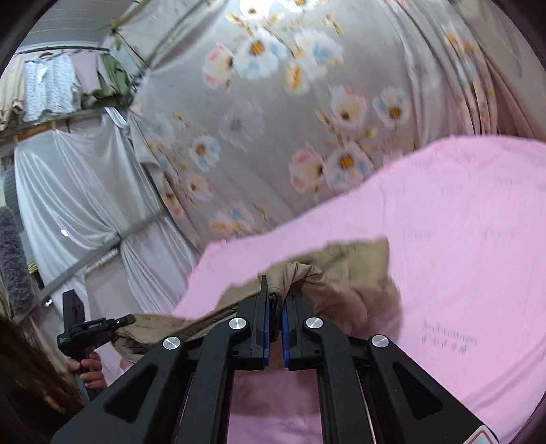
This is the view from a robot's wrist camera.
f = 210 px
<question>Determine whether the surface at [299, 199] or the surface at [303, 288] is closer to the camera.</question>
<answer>the surface at [303, 288]</answer>
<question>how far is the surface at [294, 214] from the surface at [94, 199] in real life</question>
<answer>39.0 inches</answer>
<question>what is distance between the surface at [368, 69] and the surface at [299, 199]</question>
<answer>25.5 inches</answer>
